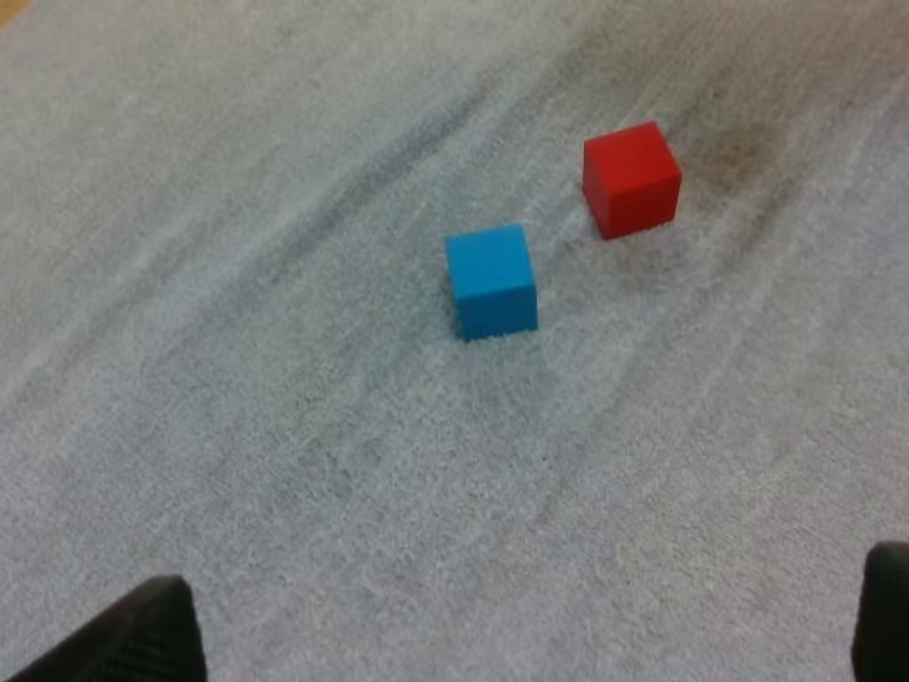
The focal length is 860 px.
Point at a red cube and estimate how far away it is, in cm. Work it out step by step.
Location: (632, 176)
Endpoints: (617, 131), (645, 228)
Size in the image = √((645 - 617)² + (228 - 131)²) = 101 px
True size ≈ 4.8 cm
Depth = focal length · true size / size in the image = 860 · 4.8 / 101 = 40.9 cm
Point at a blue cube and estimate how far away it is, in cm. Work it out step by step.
Location: (493, 282)
Endpoints: (484, 231), (500, 336)
Size in the image = √((500 - 484)² + (336 - 231)²) = 106 px
True size ≈ 5.0 cm
Depth = focal length · true size / size in the image = 860 · 5.0 / 106 = 40.6 cm
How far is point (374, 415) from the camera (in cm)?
40.1
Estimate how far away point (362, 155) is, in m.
0.471
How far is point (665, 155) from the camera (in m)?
0.409
